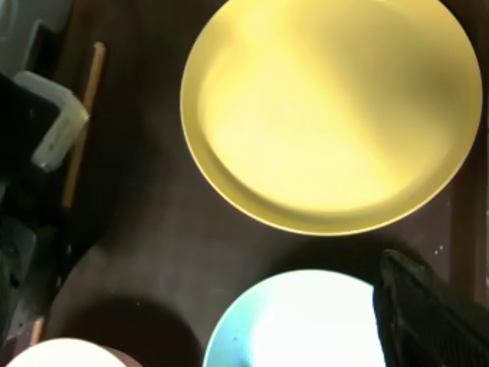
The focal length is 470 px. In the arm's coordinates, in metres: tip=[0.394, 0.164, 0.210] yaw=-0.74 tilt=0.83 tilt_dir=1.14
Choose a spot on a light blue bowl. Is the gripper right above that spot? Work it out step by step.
Light blue bowl: pixel (296, 331)
Spot straight below the gripper: (293, 291)
Offset right in the image ≈ -0.001 m
Offset up in the image ≈ -0.023 m
Image right, in the arm's axes = (cos(yaw), sin(yaw)) = (cos(-0.74), sin(-0.74)) = (0.738, -0.674)
Image up, in the arm's axes = (-sin(yaw), cos(yaw)) = (0.674, 0.738)
Move = offset right · image right + offset up · image up = -0.001 · (0.738, -0.674) + (-0.023) · (0.674, 0.738) = (-0.016, -0.016) m
New position = tip + move = (0.394, 0.164) + (-0.016, -0.016) = (0.378, 0.148) m
Length of the move = √((-0.016)² + (-0.016)²) = 0.023 m
Lined up (within 0.02 m)? 0.023 ≥ 0.02, so no
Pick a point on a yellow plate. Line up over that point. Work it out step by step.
Yellow plate: pixel (331, 94)
Spot straight below the gripper: (293, 291)
Offset right in the image ≈ 0.032 m
Offset up in the image ≈ 0.124 m
Image right, in the arm's axes = (cos(yaw), sin(yaw)) = (cos(-0.74), sin(-0.74)) = (0.738, -0.674)
Image up, in the arm's axes = (-sin(yaw), cos(yaw)) = (0.674, 0.738)
Move = offset right · image right + offset up · image up = 0.032 · (0.738, -0.674) + 0.124 · (0.674, 0.738) = (0.107, 0.070) m
New position = tip + move = (0.394, 0.164) + (0.107, 0.070) = (0.501, 0.234) m
Length of the move = √(0.107² + 0.070²) = 0.128 m
Already lined up (within 0.02 m)? 0.128 ≥ 0.02, so no
